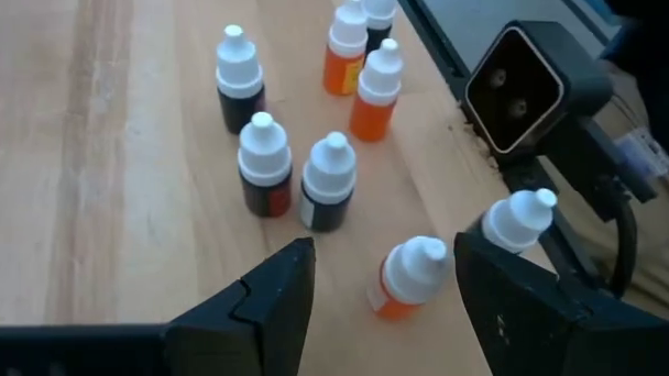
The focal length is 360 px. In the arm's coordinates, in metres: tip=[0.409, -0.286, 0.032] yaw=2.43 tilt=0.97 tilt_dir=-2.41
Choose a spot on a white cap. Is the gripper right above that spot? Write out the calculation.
White cap: at (240, 72)
Going straight down, the gripper lands at: (360, 279)
Error right in the image ≈ -0.053 m
Error up in the image ≈ 0.061 m
Image right, in the arm's axes = (cos(yaw), sin(yaw)) = (cos(2.43), sin(2.43)) = (-0.757, 0.653)
Image up, in the arm's axes = (-sin(yaw), cos(yaw)) = (-0.653, -0.757)
Move = error right · image right + error up · image up = -0.053 · (-0.757, 0.653) + 0.061 · (-0.653, -0.757) = (0.000, -0.081) m
New position = tip + move = (0.409, -0.286) + (0.000, -0.081) = (0.409, -0.367) m
Distance to move = √(0.000² + (-0.081)²) = 0.081 m
Lined up (within 0.02 m)? 0.081 ≥ 0.02, so no
